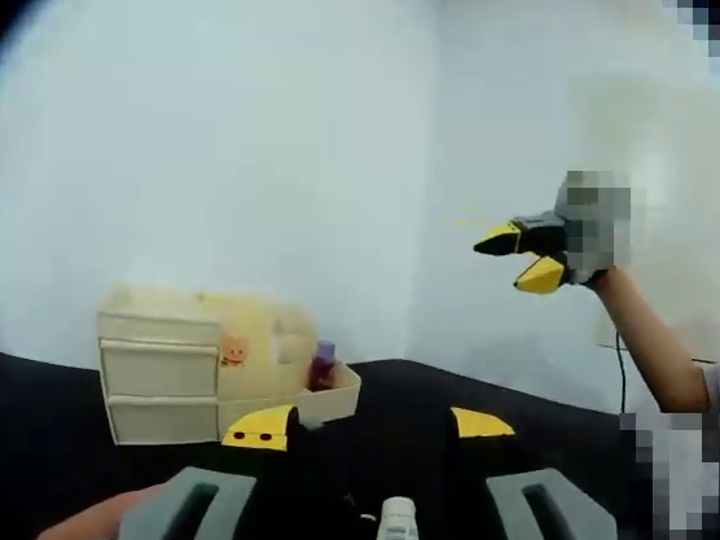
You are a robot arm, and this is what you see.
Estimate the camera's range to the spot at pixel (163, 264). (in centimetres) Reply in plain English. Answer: The camera is 36.4 centimetres from the spot at pixel (163, 264).
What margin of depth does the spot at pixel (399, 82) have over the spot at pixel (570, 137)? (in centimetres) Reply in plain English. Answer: About 21.6 centimetres further away.
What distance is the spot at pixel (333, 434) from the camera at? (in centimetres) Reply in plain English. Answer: Estimated at 31.4 centimetres.
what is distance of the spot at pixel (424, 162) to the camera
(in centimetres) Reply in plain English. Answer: Depth: 79.5 centimetres.
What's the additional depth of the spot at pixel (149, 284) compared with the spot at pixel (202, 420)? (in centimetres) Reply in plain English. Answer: Around 12.0 centimetres, I think.
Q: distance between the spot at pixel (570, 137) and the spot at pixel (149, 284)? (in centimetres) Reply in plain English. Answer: The distance is about 95.9 centimetres.
